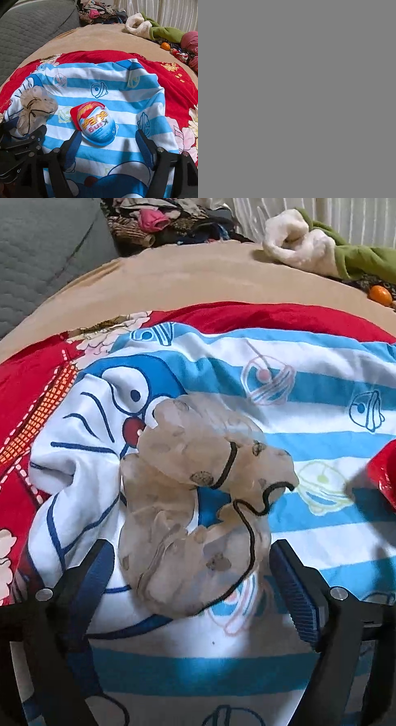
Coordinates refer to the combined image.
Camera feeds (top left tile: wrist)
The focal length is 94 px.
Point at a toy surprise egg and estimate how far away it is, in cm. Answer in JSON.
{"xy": [97, 121], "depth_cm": 11.2}
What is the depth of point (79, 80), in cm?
17.4
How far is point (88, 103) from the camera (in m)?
0.13
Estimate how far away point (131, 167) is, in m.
0.12
